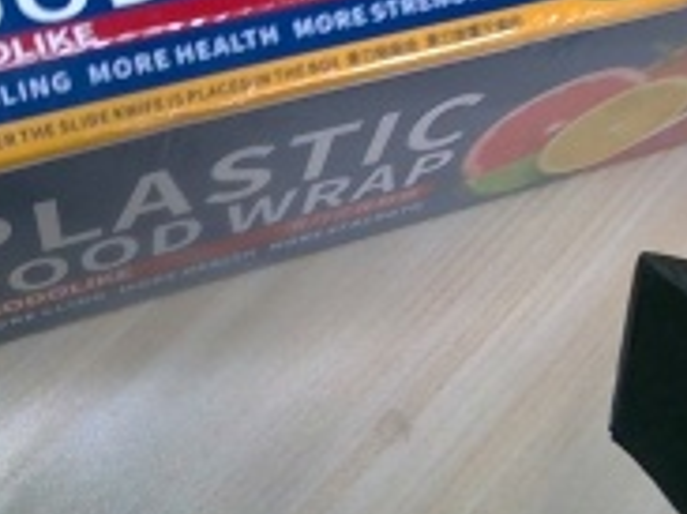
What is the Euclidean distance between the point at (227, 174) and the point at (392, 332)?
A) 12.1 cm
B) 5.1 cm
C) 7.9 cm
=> B)
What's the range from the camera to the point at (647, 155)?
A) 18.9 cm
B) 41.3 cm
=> A)
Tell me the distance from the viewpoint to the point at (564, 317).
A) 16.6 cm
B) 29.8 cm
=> A)
